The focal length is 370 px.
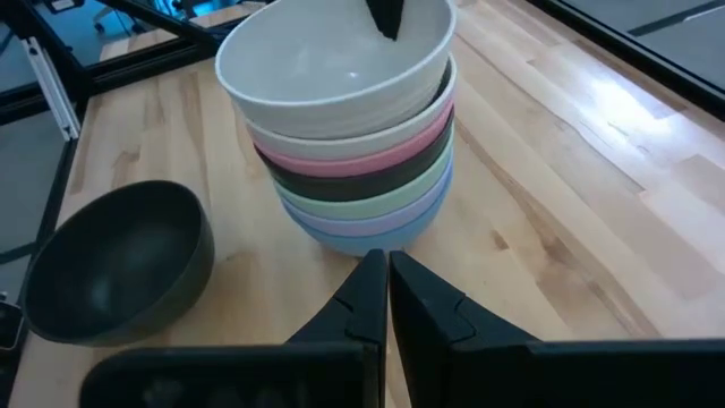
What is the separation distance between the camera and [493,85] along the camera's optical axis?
46.9 centimetres

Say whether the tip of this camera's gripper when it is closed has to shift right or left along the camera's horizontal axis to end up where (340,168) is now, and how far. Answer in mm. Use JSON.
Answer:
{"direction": "left", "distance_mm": 22}

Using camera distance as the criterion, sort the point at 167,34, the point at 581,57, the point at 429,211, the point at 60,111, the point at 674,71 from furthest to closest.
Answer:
the point at 167,34, the point at 60,111, the point at 581,57, the point at 674,71, the point at 429,211

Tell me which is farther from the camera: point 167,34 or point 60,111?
point 167,34

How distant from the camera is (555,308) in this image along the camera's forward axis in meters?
0.289

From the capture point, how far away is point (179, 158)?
47.5cm

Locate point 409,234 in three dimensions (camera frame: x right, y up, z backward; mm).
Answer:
(38, -24, -286)

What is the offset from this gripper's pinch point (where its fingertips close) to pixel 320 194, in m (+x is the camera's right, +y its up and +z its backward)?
(-0.037, 0.024, -0.129)

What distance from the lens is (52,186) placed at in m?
0.474

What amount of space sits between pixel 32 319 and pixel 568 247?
1.413 ft

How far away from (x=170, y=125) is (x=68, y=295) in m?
0.288

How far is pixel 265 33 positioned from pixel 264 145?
0.092m

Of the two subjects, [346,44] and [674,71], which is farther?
[674,71]

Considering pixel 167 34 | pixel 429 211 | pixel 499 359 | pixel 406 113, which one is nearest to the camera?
pixel 499 359

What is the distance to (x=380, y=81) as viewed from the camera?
29.1 centimetres

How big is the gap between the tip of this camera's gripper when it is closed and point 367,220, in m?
0.146

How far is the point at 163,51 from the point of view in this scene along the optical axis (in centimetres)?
64.0

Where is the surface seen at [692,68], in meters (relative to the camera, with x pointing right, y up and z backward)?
(0.372, 0.151, -0.408)

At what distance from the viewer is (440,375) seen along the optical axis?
0.215ft

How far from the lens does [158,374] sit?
34 millimetres

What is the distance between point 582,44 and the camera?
494mm

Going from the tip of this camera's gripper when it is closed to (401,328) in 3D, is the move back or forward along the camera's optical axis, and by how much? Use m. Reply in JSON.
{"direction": "back", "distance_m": 0.018}

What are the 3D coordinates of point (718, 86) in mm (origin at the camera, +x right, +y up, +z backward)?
(378, 123, -385)

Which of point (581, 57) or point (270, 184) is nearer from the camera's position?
point (270, 184)

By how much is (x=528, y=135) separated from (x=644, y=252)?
163 millimetres

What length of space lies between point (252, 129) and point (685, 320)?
338mm
